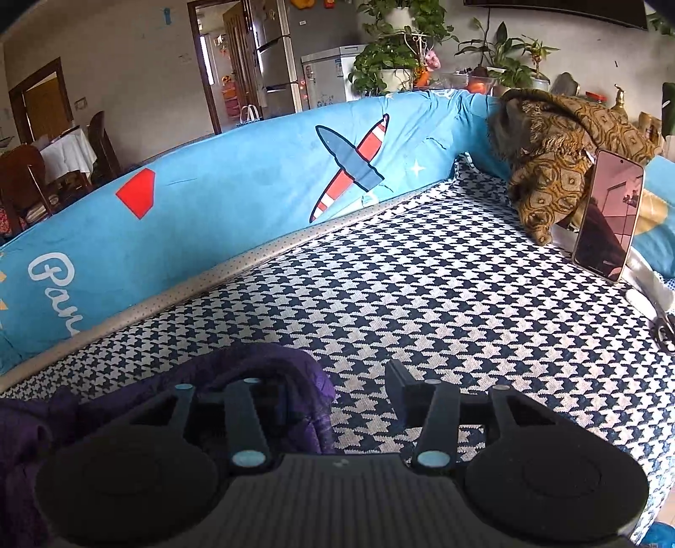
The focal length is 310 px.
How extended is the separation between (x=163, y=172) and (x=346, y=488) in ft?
1.397

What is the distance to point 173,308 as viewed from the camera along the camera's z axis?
367 millimetres

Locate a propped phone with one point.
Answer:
(610, 219)

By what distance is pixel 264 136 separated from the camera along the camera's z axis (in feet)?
1.266

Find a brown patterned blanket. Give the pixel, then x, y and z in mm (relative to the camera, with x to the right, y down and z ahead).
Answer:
(561, 148), at (273, -178, 284)

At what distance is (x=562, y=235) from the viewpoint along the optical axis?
1.128 ft

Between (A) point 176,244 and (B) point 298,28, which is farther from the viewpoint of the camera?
(B) point 298,28

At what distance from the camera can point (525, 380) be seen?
22.9 centimetres

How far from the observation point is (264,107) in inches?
96.16

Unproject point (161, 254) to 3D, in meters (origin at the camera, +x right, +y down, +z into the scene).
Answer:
(-0.238, -0.052, 0.371)

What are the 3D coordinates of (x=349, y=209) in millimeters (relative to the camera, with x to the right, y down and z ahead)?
(15, -125, 459)

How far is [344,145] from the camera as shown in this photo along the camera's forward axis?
429 mm

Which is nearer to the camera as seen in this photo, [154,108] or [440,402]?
[440,402]

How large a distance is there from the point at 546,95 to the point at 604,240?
8.21 inches

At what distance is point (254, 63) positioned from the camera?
221.1 cm

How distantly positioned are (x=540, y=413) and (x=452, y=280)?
0.911ft

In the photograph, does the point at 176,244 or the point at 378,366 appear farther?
the point at 176,244

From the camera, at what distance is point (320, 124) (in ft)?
1.343

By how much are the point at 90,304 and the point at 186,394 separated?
40.4 cm
